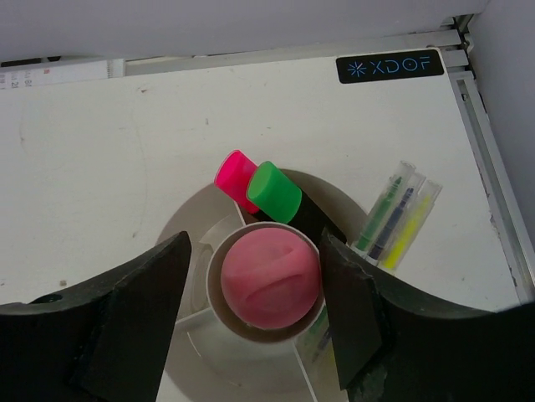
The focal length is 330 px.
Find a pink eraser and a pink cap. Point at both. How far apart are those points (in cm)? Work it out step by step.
Pink eraser: at (270, 270), depth ≈ 12.4 cm
Pink cap: at (236, 171), depth ≈ 18.9 cm
Gap across the image ≈ 4.8 cm
Depth gap = 18.9 − 12.4 = 6.5 cm
Total distance = √(gap across the image² + depth gap²) = √(4.8² + 6.5²) = 8.1 cm
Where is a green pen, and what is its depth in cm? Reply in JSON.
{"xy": [381, 209], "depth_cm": 18.3}
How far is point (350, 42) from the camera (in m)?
0.38
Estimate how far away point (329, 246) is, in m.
0.13
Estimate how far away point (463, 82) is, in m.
0.36
